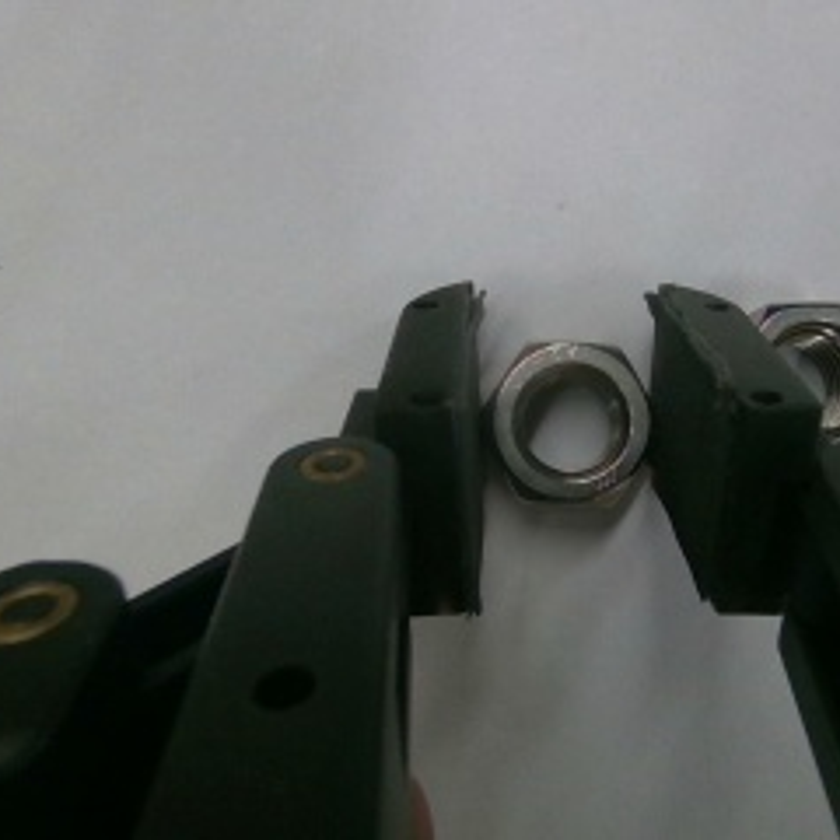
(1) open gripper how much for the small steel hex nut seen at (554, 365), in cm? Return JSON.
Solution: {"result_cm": 1.9}
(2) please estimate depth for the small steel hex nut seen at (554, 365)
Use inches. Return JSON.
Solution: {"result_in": 3.5}
